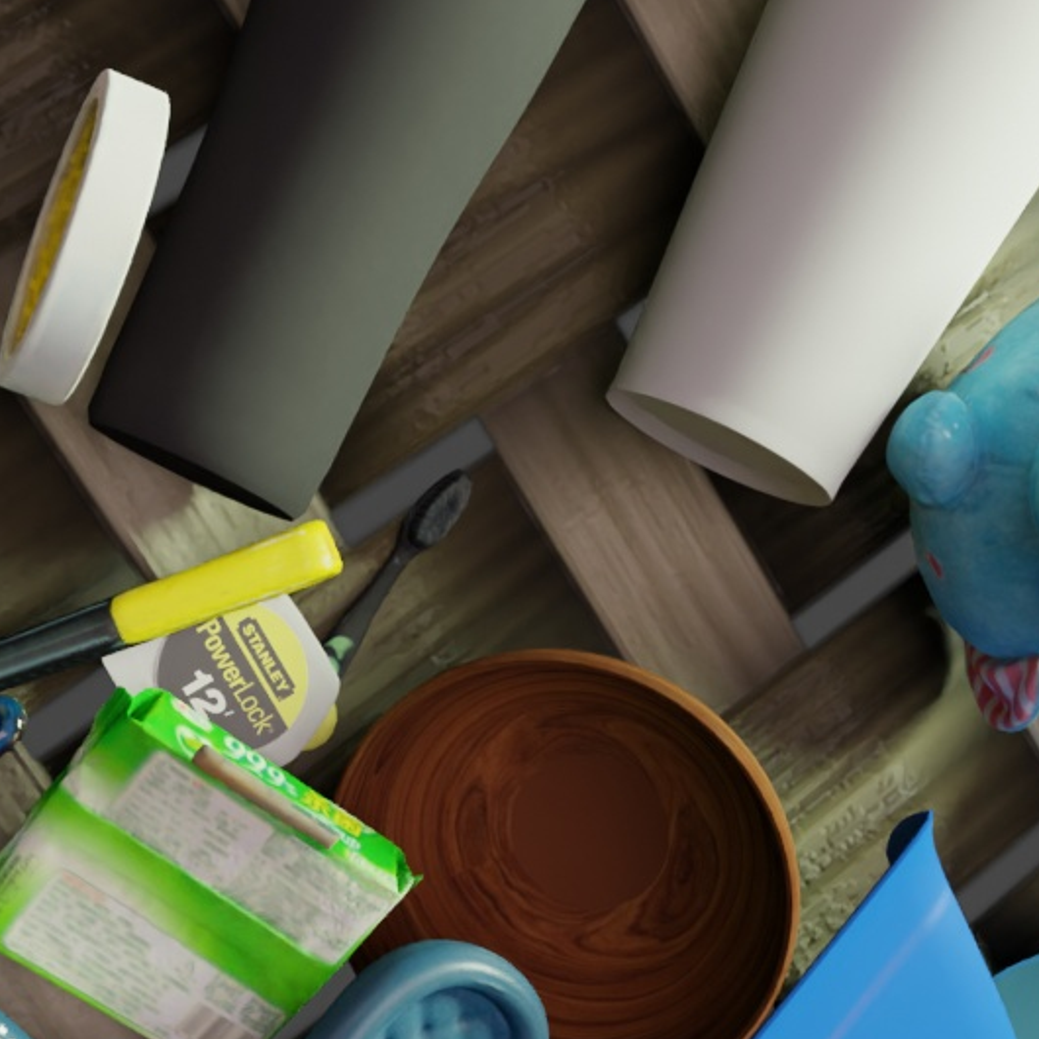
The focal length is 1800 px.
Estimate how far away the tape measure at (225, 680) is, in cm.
56.8
